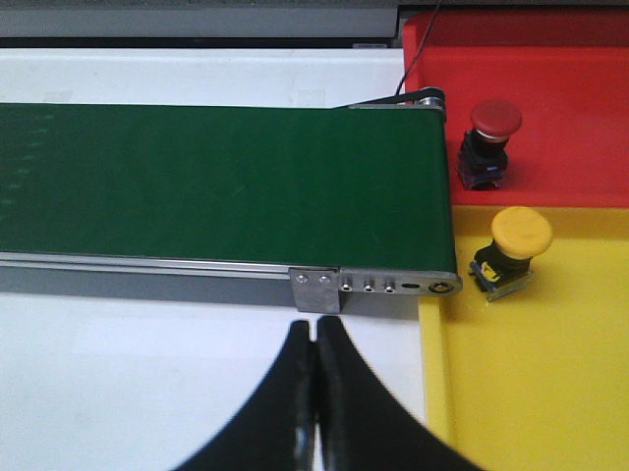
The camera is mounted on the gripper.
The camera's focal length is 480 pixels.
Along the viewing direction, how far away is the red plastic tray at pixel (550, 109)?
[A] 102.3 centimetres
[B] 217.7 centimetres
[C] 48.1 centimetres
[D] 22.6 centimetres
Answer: C
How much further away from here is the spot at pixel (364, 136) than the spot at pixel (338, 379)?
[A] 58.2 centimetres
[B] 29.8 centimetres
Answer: B
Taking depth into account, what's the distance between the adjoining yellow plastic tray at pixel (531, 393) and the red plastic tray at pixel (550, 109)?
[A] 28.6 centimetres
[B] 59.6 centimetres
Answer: A
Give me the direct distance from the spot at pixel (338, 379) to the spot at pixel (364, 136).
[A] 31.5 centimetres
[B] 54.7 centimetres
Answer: A
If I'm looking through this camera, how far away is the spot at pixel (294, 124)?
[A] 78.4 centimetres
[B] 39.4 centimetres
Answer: B
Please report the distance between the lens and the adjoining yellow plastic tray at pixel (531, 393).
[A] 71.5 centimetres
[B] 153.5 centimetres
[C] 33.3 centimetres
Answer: C
